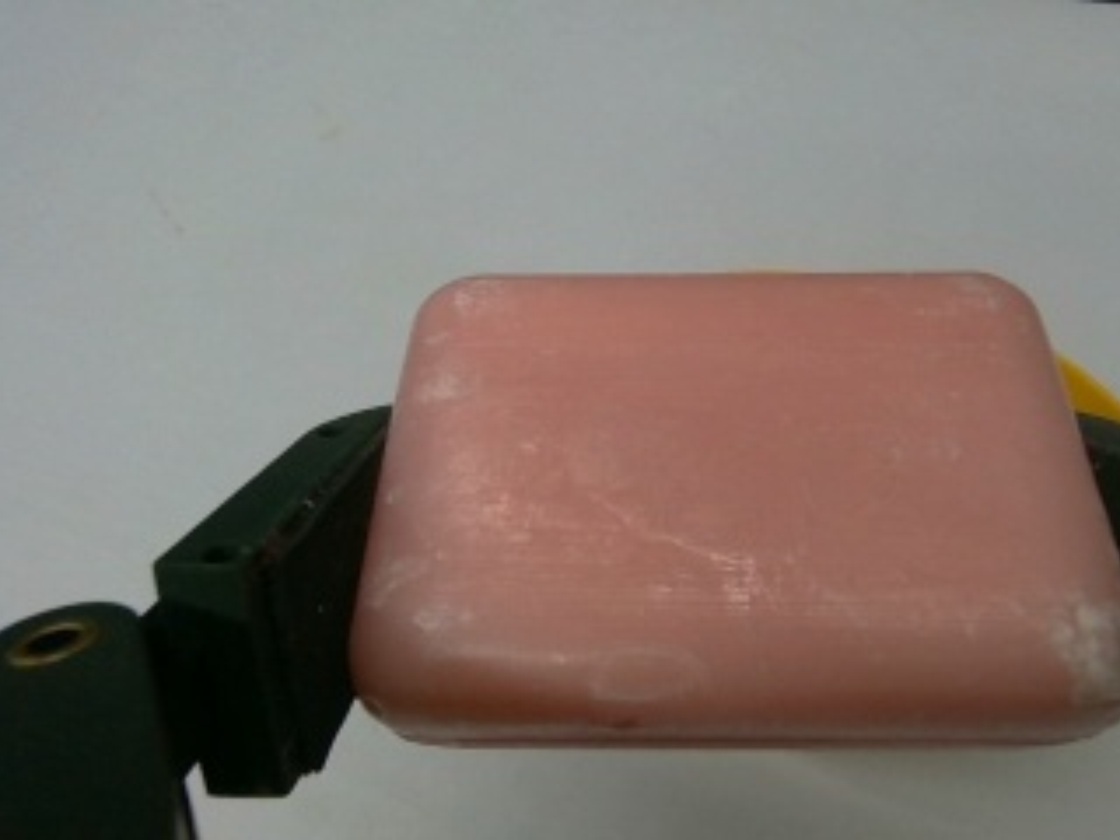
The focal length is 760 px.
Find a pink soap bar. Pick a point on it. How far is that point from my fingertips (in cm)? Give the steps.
Where the fingertips would meet: pixel (716, 478), depth ≈ 11.2 cm
Pink soap bar: pixel (743, 533), depth ≈ 7.2 cm
Forward = object depth − fingertip depth = 7.2 − 11.2 = -4.0 cm
Right of the fingertips ≈ -0.1 cm
Down from the fingertips ≈ 0.2 cm
Straight-line distance = √(forward² + right² + down²) = √((-4.0)² + (-0.1)² + 0.2²) = 4.0 cm
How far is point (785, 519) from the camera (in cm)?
7.2
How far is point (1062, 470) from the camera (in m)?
0.074
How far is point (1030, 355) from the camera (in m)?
0.081
